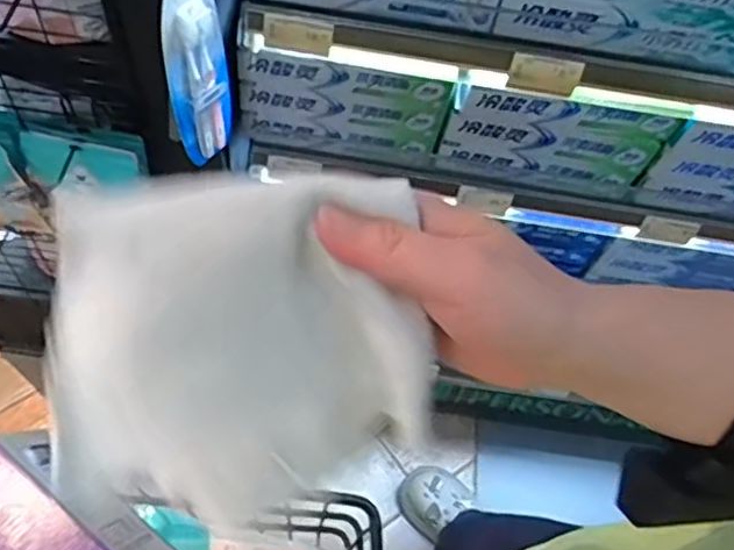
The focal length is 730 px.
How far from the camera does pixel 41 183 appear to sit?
828mm

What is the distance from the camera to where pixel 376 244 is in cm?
26.0

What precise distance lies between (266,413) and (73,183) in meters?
0.624

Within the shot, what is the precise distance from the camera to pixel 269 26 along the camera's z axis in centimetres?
69.9

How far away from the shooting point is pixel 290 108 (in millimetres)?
835

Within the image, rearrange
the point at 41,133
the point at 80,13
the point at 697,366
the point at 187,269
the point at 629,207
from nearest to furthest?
the point at 187,269 < the point at 697,366 < the point at 80,13 < the point at 41,133 < the point at 629,207

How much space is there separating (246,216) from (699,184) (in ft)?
2.538

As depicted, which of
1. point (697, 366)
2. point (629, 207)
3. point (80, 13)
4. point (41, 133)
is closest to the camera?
point (697, 366)

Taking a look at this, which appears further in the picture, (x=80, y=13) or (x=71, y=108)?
(x=71, y=108)

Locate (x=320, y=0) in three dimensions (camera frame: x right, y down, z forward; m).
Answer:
(-0.044, -0.257, 0.681)

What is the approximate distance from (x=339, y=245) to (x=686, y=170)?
0.731 meters

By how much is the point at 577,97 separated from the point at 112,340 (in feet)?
1.995

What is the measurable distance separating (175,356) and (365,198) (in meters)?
0.095

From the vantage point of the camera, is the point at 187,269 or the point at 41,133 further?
the point at 41,133

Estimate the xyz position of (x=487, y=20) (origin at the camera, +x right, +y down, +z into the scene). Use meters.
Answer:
(0.113, -0.240, 0.693)

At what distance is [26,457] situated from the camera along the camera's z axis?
302 millimetres

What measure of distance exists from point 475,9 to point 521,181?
0.922 ft

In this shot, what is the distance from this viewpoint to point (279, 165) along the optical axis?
2.961 feet

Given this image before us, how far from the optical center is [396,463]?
152.8 cm

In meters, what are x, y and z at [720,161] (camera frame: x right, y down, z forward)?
(0.400, -0.129, 0.849)

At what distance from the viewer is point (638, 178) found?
899mm

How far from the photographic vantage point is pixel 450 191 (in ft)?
3.044

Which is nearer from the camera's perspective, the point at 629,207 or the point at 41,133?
the point at 41,133
